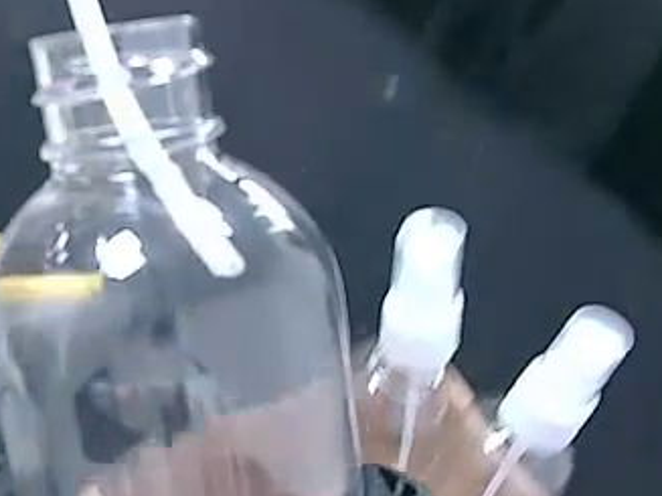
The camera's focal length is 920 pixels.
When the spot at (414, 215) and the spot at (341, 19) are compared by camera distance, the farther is the spot at (341, 19).
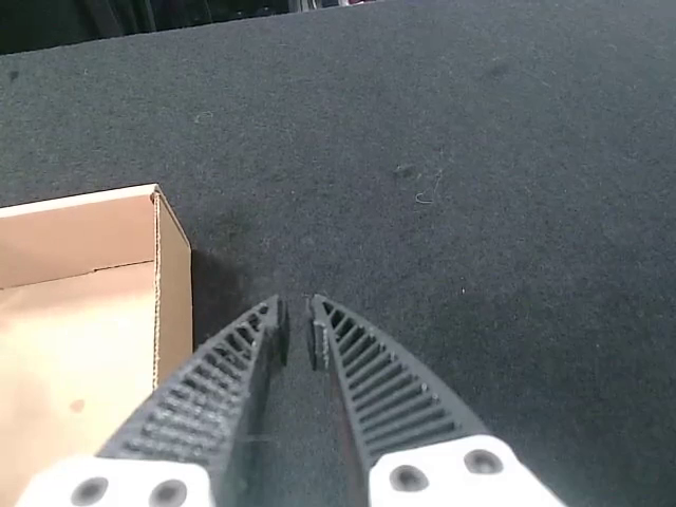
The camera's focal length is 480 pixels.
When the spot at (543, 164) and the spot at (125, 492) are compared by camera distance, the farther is the spot at (543, 164).
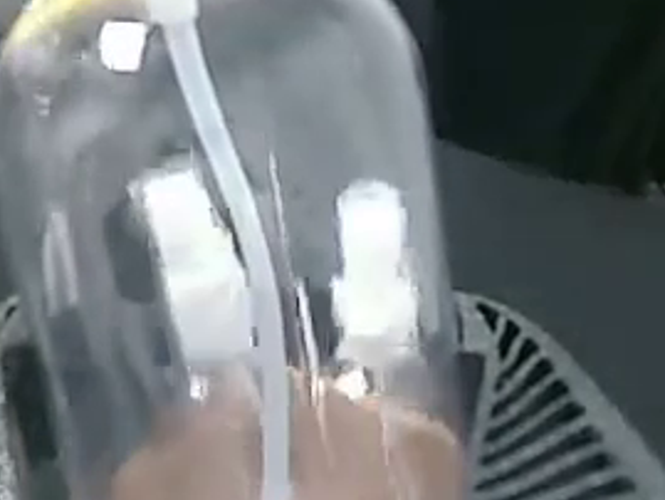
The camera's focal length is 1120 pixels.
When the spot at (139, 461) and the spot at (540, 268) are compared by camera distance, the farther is the spot at (540, 268).
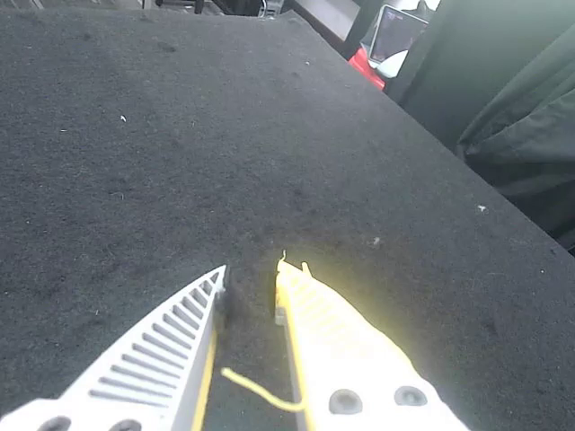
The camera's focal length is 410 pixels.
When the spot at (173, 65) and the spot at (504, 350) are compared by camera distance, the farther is the spot at (173, 65).
